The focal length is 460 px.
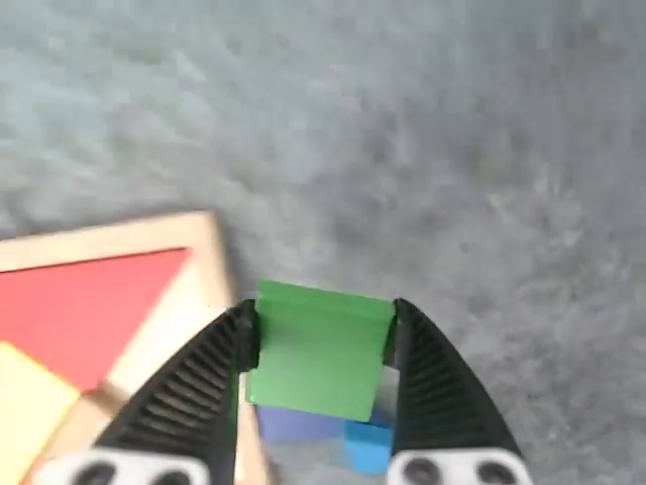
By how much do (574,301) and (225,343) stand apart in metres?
0.13

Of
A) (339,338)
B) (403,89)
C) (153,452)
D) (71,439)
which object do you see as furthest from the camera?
(71,439)

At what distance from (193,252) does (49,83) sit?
0.08 m

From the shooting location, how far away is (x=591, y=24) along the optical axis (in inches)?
5.77

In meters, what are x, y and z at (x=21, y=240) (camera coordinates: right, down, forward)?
(-0.105, 0.001, 0.163)

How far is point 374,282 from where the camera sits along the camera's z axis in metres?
0.17

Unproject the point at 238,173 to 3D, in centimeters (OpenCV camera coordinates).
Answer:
(-2.8, -2.3, 16.3)

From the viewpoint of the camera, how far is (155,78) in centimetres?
15.7

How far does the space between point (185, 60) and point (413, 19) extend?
7.6 cm

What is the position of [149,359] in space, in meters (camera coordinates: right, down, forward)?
(-0.066, 0.048, 0.180)

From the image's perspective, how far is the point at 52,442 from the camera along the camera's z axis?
0.18 metres

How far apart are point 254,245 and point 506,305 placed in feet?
0.31

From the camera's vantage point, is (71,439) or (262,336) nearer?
(262,336)

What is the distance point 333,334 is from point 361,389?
0.02 meters

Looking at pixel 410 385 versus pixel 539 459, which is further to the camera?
pixel 539 459

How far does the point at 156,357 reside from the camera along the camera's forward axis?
179 millimetres

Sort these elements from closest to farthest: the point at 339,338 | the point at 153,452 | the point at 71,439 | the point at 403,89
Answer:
the point at 153,452 → the point at 339,338 → the point at 403,89 → the point at 71,439

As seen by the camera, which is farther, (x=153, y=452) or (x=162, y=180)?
(x=162, y=180)

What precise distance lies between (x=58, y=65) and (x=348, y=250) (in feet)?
0.39

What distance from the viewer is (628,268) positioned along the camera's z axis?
164 millimetres

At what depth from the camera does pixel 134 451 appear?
77mm

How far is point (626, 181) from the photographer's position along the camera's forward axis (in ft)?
0.52

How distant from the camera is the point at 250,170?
0.533 feet
